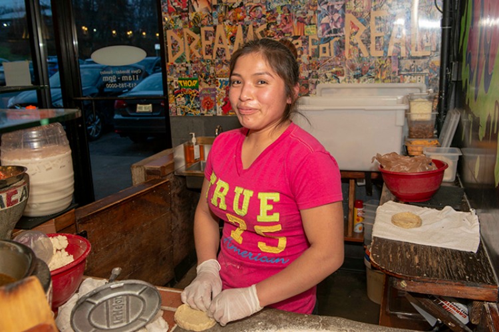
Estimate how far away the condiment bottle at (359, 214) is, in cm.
348.8
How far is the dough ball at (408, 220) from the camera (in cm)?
190.3
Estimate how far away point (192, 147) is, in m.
3.676
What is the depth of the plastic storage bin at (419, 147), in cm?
284.4
